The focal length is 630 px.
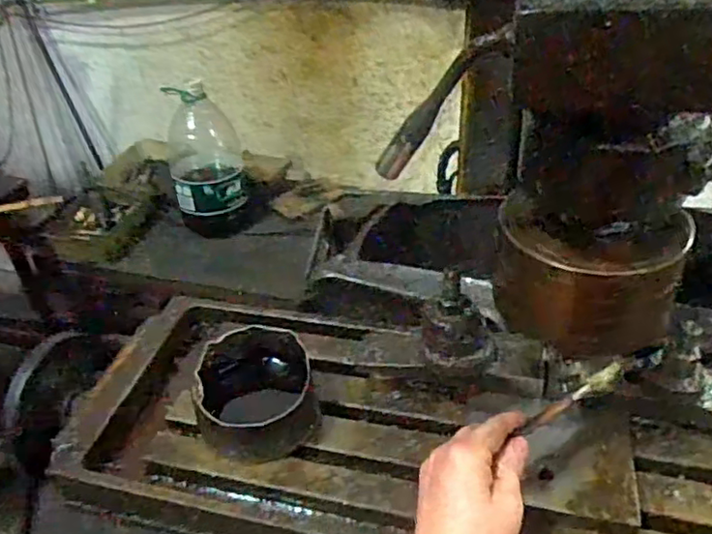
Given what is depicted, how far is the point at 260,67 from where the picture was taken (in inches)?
72.16

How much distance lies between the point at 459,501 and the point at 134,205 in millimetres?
1508

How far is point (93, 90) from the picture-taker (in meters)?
2.119

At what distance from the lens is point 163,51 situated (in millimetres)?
1973

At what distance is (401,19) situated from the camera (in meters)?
1.597

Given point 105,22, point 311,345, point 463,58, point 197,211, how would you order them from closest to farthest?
point 463,58 → point 311,345 → point 197,211 → point 105,22

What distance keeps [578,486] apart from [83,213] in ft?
4.889

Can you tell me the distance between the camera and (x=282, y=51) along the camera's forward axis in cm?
176.2

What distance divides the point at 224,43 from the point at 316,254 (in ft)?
4.102

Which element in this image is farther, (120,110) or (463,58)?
(120,110)

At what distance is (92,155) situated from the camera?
85.05 inches

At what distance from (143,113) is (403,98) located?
0.990 metres

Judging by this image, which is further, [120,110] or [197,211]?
[120,110]

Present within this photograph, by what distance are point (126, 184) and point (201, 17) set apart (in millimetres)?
536

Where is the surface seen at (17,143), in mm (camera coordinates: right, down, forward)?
(-1096, -400, 2007)

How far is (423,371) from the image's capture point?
573 mm

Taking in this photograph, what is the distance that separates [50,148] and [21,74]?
24.7 cm

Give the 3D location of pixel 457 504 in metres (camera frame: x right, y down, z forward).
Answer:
(0.061, 0.145, 0.387)

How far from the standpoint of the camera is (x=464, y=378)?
558 mm

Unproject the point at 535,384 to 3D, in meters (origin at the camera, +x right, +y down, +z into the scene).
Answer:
(0.153, 0.100, 0.545)

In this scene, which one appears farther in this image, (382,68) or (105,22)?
(105,22)

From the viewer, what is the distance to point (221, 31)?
1834mm

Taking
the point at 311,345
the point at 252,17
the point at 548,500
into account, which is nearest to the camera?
the point at 548,500
